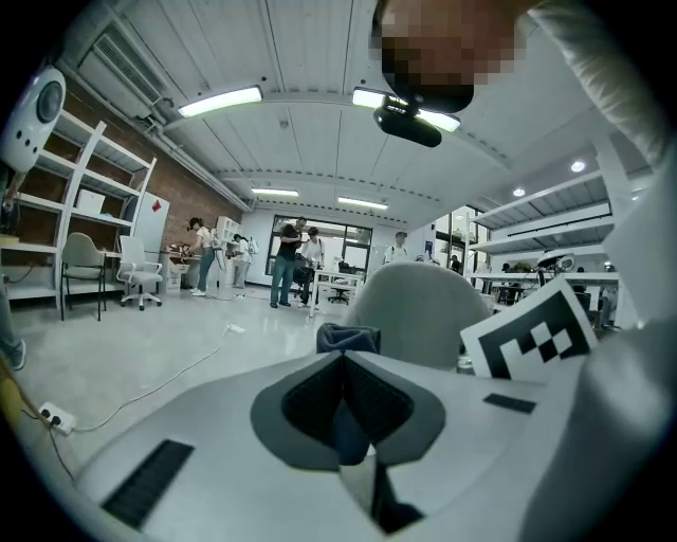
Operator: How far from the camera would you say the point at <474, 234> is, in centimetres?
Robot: about 542 cm
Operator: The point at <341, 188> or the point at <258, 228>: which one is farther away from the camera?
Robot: the point at <258, 228>
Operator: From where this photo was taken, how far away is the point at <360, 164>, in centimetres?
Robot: about 273 cm
